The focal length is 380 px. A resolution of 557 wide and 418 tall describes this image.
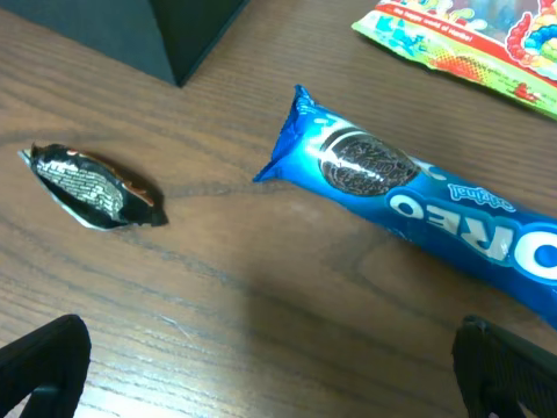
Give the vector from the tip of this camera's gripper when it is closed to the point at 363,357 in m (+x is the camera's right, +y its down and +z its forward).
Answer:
(0.045, 0.039, 0.093)

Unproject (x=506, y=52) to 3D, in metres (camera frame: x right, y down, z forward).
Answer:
(0.139, -0.095, 0.231)

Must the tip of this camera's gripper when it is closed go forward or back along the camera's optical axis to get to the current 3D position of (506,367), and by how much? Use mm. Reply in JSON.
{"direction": "back", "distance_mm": 19}

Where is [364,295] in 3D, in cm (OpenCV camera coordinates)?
(4.5, 4.5, 19.9)

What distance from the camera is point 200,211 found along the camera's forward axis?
21.4 cm

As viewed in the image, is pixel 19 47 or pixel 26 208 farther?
pixel 19 47

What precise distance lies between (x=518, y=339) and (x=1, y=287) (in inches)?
9.05

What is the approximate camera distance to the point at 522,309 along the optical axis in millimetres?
199

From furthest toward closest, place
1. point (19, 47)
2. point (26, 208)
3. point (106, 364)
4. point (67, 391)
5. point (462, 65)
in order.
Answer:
point (19, 47), point (462, 65), point (26, 208), point (106, 364), point (67, 391)

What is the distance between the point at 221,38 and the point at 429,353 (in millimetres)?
235

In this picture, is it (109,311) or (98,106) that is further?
(98,106)

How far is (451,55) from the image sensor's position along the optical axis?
23.4 cm

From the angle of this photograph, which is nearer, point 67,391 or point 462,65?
point 67,391

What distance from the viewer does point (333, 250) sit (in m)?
0.21

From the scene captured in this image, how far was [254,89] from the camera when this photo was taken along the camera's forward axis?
246mm

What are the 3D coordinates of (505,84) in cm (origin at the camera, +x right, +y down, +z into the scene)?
(13.7, -7.5, 22.8)

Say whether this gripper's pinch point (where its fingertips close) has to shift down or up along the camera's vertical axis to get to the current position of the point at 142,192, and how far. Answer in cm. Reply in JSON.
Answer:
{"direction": "up", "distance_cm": 4.3}

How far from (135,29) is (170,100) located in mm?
48

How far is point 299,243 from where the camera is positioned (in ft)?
0.69

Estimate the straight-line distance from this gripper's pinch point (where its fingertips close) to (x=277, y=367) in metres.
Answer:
0.10

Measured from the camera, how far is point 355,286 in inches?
7.91

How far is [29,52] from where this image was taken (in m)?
0.25

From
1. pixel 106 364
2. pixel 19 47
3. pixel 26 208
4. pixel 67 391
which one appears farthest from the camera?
pixel 19 47

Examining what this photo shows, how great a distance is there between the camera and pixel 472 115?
0.795 feet

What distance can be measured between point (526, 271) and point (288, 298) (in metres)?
0.11

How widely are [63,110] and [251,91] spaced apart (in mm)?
121
